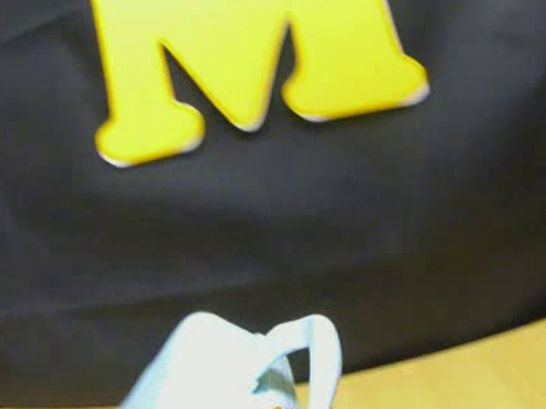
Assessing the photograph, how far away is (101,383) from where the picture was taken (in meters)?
0.512

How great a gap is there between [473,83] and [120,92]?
370 mm

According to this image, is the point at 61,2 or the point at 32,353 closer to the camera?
the point at 61,2

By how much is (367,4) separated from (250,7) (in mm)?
119

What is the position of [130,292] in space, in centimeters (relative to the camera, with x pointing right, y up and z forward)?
(-16.3, -11.1, 47.3)

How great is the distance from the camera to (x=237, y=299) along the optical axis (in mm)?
476

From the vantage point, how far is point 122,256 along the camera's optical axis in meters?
0.463

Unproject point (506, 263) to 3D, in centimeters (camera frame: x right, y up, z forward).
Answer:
(28.4, -8.0, 47.9)

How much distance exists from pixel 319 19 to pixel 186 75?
14.7cm

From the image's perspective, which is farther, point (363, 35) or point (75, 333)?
point (75, 333)

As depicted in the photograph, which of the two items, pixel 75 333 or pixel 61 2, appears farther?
pixel 75 333

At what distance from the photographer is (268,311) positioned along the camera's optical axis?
482mm

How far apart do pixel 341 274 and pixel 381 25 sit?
1.003 feet

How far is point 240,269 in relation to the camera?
0.465 metres

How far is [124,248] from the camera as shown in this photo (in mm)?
460

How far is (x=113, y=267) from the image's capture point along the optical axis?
0.466m

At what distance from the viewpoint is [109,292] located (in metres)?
0.474

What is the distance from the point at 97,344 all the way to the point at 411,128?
1.531ft

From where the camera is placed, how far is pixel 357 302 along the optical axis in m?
0.482

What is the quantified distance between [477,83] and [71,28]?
44.4cm

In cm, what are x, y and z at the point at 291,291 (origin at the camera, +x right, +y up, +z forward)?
(2.0, -10.8, 47.4)
